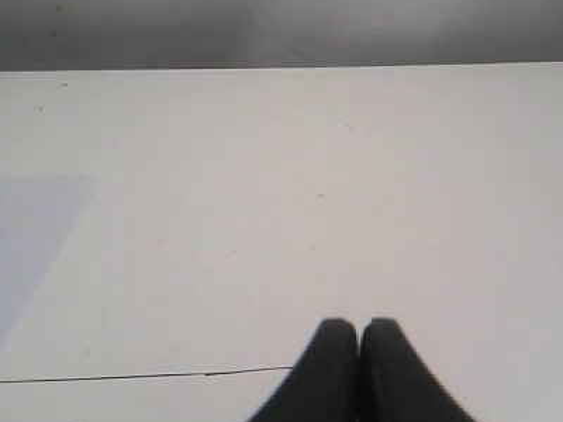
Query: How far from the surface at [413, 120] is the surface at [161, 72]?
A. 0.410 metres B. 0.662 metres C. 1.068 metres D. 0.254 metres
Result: D
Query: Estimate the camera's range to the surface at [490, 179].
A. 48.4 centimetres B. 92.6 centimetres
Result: A
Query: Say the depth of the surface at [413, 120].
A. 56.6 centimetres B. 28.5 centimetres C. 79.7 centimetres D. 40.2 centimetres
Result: A
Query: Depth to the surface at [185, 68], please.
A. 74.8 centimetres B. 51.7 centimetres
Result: A
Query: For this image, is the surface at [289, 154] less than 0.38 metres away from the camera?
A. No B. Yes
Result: A
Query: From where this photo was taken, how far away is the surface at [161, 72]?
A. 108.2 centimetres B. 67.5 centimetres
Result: B
